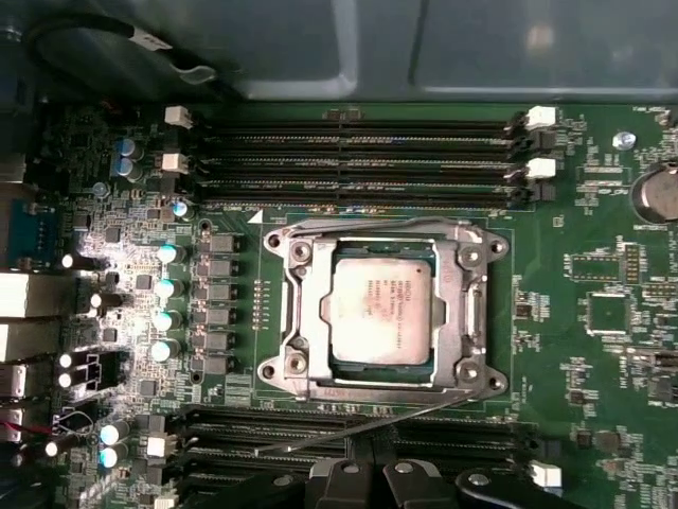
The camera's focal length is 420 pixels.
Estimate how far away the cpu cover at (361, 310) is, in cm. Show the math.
Real size ~ 8.3 cm
Edges: (282, 309), (485, 312)
Size in pixels = sqrt((485 - 282)**2 + (312 - 309)**2) = 203 px
Depth = focal length * real size / size in pixels = 420 * 8.3 / 203 = 17.2 cm
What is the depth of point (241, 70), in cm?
17.2
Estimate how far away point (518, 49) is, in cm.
14.5
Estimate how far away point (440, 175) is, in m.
0.175
